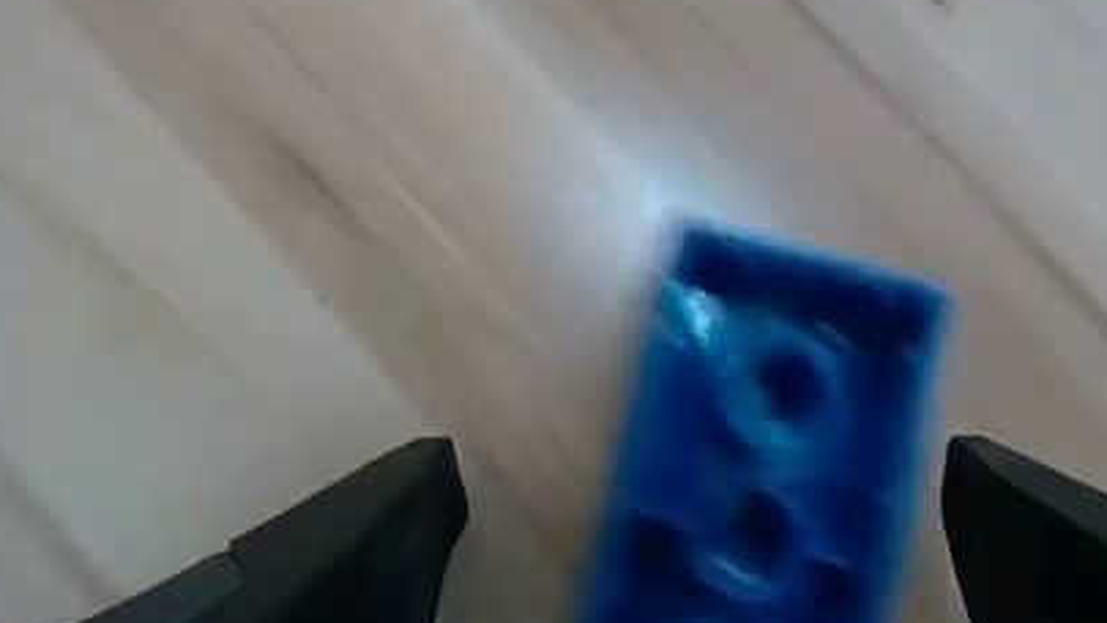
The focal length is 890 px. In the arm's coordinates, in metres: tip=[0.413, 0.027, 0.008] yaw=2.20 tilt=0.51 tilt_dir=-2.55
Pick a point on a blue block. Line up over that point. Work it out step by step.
Blue block: at (769, 468)
Spot straight below the gripper: (687, 477)
Gap right in the image ~ 0.011 m
Gap up in the image ~ 0.002 m
Image right, in the arm's axes = (cos(yaw), sin(yaw)) = (cos(2.20), sin(2.20)) = (-0.589, 0.808)
Image up, in the arm's axes = (-sin(yaw), cos(yaw)) = (-0.808, -0.589)
Move = gap right * image right + gap up * image up = 0.011 * (-0.589, 0.808) + 0.002 * (-0.808, -0.589) = (-0.008, 0.008) m
Target = tip + move = (0.413, 0.027) + (-0.008, 0.008) = (0.405, 0.035) m
Length of the move = sqrt((-0.008)**2 + 0.008**2) = 0.011 m
Lined up already (within 0.02 m)? 0.011 < 0.02, so yes
